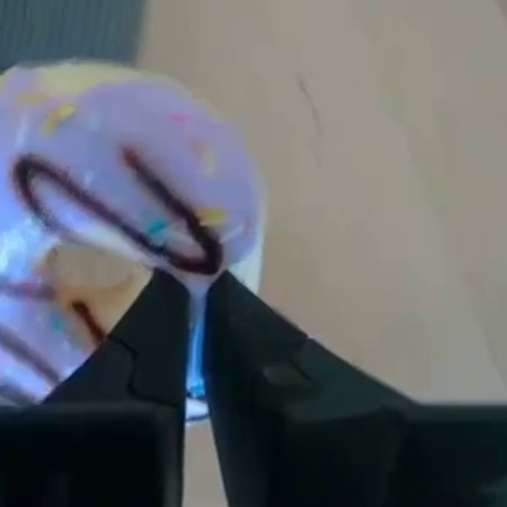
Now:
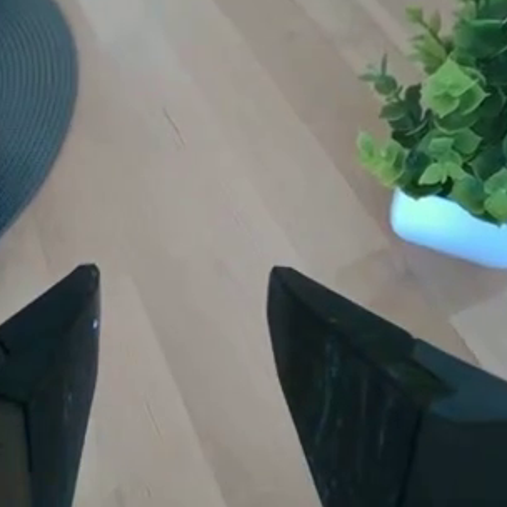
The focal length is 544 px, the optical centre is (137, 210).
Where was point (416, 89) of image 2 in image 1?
out of view
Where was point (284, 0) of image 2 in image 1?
out of view
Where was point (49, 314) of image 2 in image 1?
on the gripper
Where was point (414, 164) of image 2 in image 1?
out of view
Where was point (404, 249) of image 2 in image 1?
out of view
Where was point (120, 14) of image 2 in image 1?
out of view
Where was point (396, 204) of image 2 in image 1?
out of view
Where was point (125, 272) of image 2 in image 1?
hidden
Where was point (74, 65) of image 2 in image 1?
out of view
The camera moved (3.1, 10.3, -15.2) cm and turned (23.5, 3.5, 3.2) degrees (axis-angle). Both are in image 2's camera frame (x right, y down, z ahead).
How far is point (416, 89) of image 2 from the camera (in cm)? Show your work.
Match in image 1: out of view, so can't triangulate
Depth: about 22.8 cm
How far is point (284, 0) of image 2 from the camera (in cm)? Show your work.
Match in image 1: out of view, so can't triangulate
Depth: about 39.3 cm
